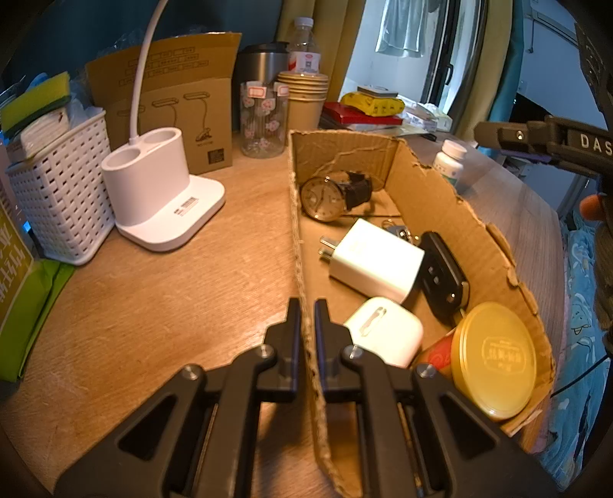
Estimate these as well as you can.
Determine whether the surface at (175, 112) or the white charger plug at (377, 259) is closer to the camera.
white charger plug at (377, 259)
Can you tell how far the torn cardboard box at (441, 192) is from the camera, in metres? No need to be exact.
0.17
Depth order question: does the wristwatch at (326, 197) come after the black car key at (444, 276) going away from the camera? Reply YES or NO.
YES
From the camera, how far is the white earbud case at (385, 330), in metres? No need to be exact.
0.12
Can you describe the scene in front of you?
An open cardboard box on a wooden table holds a watch, a white power adapter, a small white case, a black key fob-like item and a jar with a gold lid. Behind it are a white lamp, a white basket, another cardboard box, a clear cup and a stack of paper cups. Black gripper fingers reach in from the bottom of the view, and a window with curtains is in the background.
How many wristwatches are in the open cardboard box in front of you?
One
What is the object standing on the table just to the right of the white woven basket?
A white desk lamp
